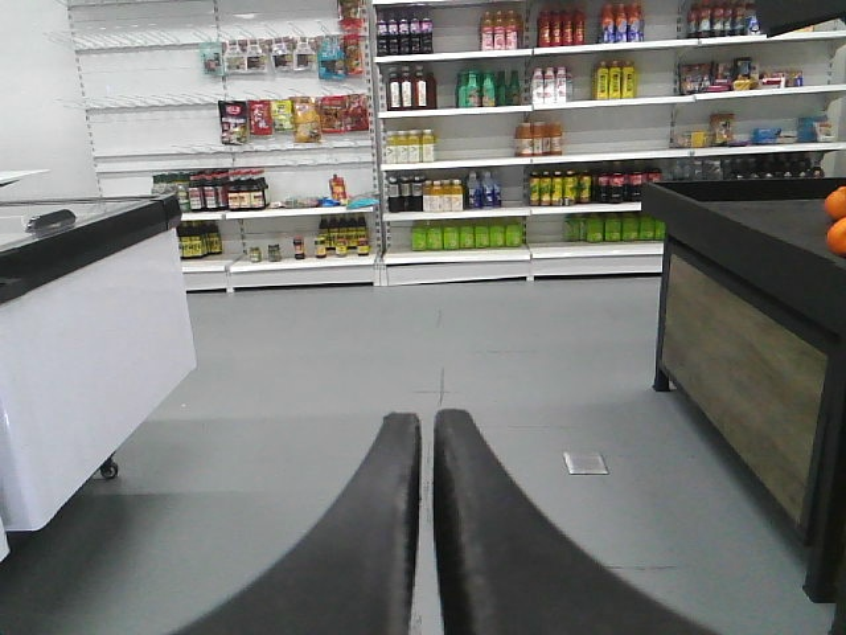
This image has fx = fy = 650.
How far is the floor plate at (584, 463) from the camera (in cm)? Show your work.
Physical size ≈ 11.5 cm
Edges: (565, 463), (604, 463)
Apparent size = 604 - 565 = 39 px
Distance = focal length * physical size / apparent size = 650 * 11.5 / 39 = 191.7 cm
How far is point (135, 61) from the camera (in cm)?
397.6
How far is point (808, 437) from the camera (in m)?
1.37
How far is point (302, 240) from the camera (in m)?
3.97
